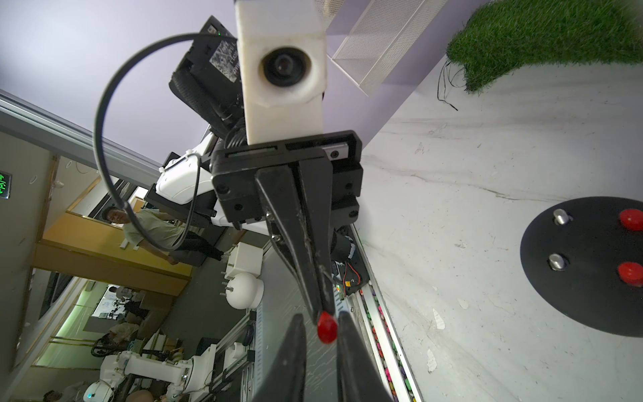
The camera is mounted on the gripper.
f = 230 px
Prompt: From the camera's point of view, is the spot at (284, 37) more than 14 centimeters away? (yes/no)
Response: no

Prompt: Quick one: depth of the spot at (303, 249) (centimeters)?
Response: 11.6 centimeters

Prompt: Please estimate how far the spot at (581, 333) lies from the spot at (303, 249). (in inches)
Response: 13.7 inches

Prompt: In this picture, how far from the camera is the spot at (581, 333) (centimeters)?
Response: 25.0 centimeters

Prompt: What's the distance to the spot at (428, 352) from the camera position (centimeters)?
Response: 35.7 centimeters

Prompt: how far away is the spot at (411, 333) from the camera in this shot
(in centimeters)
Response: 38.7 centimeters

